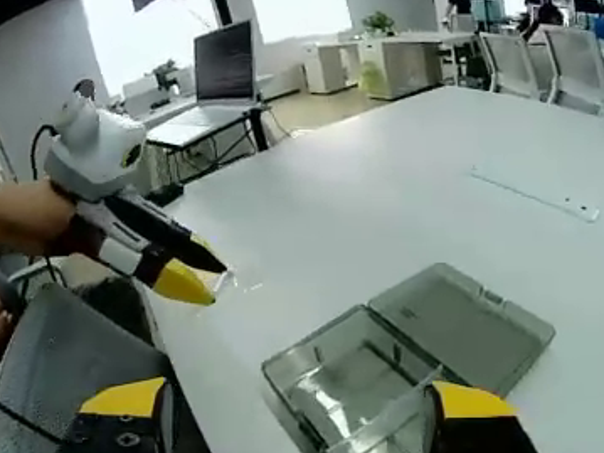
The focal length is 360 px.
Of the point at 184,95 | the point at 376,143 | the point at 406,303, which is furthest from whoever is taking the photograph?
the point at 184,95

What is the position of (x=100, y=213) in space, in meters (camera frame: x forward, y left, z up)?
(0.247, 0.159, 0.011)

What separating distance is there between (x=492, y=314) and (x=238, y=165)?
0.703 metres

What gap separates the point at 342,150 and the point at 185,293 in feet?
2.047

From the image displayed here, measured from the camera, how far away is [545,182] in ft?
1.717

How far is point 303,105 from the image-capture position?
431.0 centimetres

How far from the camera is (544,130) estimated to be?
72.0 cm

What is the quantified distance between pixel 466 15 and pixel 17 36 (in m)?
5.495

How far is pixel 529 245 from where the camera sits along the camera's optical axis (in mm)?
409

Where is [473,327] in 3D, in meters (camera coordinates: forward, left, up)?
(0.310, -0.169, -0.099)

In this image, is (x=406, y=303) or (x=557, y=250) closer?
(x=406, y=303)

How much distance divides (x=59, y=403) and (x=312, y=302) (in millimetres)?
298

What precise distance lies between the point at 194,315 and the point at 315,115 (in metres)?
3.576

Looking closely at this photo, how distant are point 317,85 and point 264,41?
97.5cm

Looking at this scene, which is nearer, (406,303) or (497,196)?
(406,303)

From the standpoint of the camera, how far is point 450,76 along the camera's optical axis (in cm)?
389.2

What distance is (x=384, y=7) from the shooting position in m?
4.924

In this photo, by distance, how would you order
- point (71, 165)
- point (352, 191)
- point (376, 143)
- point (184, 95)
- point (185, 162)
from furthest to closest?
point (184, 95) → point (185, 162) → point (376, 143) → point (352, 191) → point (71, 165)

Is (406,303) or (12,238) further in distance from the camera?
(406,303)

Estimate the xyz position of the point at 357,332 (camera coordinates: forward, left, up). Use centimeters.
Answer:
(34.2, -5.6, -10.6)

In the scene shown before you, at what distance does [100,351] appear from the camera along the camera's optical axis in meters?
0.303

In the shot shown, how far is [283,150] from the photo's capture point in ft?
2.942

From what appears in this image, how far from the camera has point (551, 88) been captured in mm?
1579
